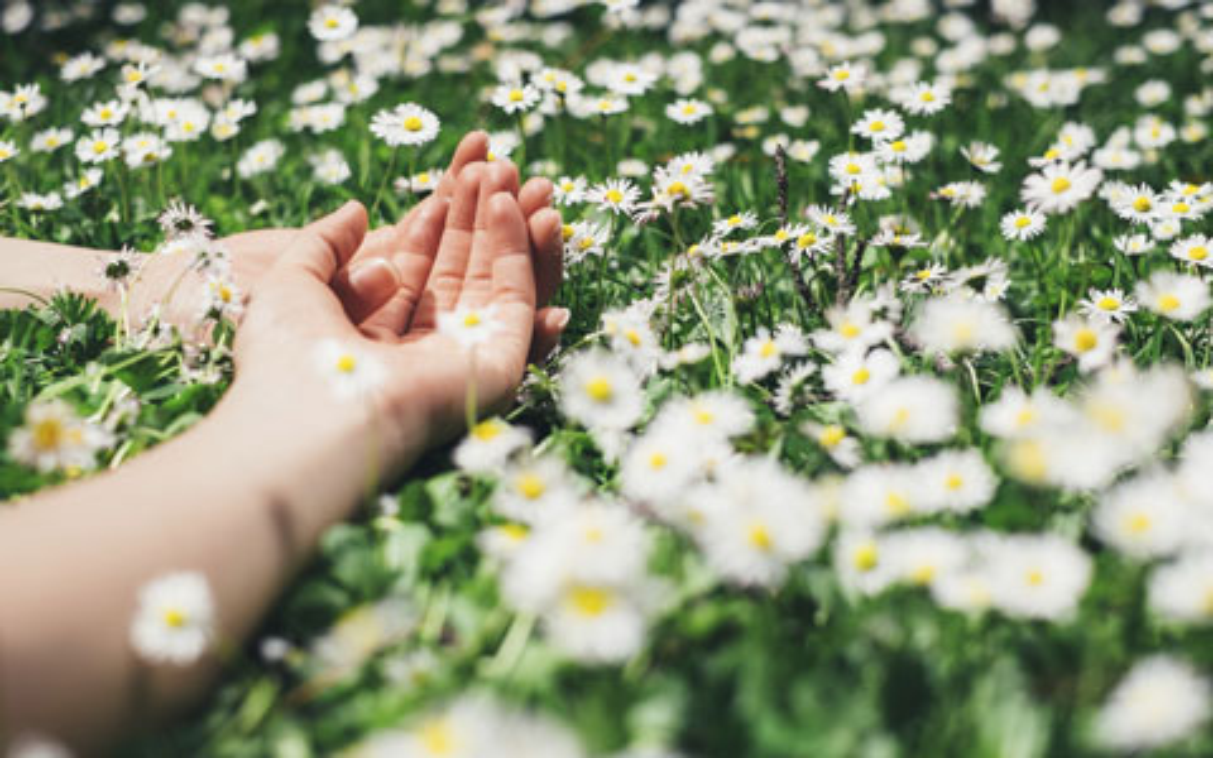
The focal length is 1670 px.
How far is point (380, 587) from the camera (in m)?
0.419
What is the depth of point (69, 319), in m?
0.548
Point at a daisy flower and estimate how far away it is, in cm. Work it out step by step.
Location: (1039, 577)
Opposite edges: (991, 574), (1090, 579)
Span in the image = √((1090 - 991)² + (579 - 574)²) = 99 px
Actual span ≈ 2.3 cm
Depth = focal length × actual span / span in the image = 1670 × 2.3 / 99 = 38.8 cm
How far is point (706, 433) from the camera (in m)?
0.448
